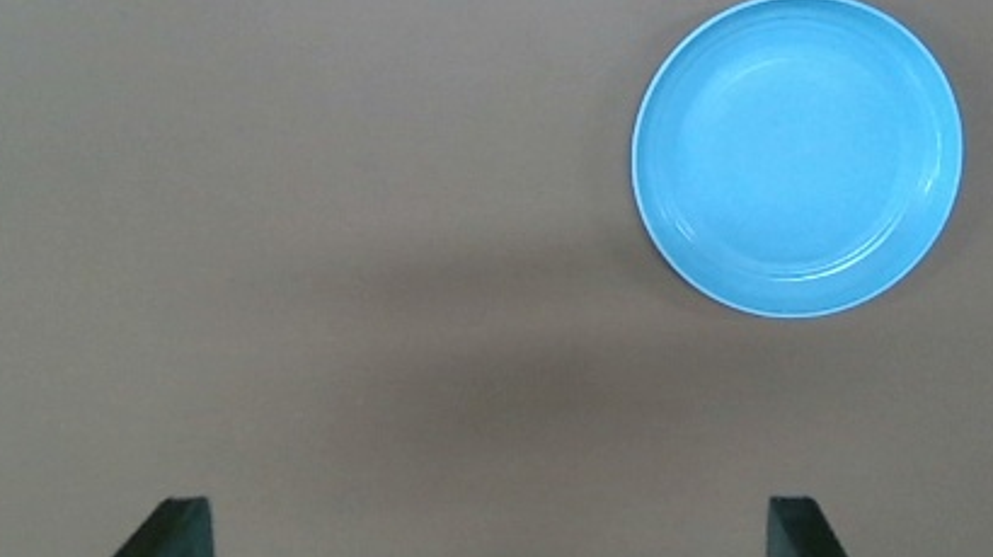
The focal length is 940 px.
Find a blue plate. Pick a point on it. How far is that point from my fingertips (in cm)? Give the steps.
Where the fingertips would meet: pixel (493, 518), depth: about 16.4 cm
Blue plate: pixel (795, 141), depth: about 57.5 cm
Forward = object depth - fingertip depth = 57.5 - 16.4 = 41.1 cm
Right of the fingertips: about 15.9 cm
Down from the fingertips: about -7.5 cm
Total distance = sqrt(forward^2 + right^2 + down^2) = sqrt(41.1^2 + 15.9^2 + (-7.5)^2) = 44.7 cm
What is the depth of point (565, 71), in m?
0.578
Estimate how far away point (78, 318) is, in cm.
60.6
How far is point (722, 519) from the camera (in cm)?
61.7
